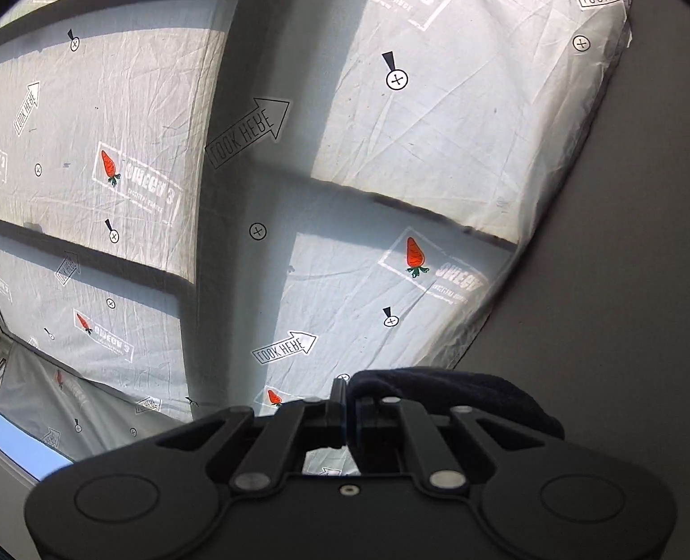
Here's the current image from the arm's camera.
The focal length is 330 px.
Prompt: Looking at this photo, what's the depth of point (215,140)?
A: 43.5 cm
B: 80.7 cm
C: 149.5 cm
D: 23.5 cm
Response: A: 43.5 cm

Prompt: Looking at this photo, what's the depth of point (584,185)?
A: 36.7 cm
B: 61.2 cm
Response: A: 36.7 cm

Prompt: Looking at this photo, what's the depth of point (419,82)?
A: 37.3 cm
B: 17.8 cm
C: 25.8 cm
Response: A: 37.3 cm

Prompt: Looking at this photo, what's the depth of point (595,224)?
A: 33.5 cm
B: 54.5 cm
Response: A: 33.5 cm

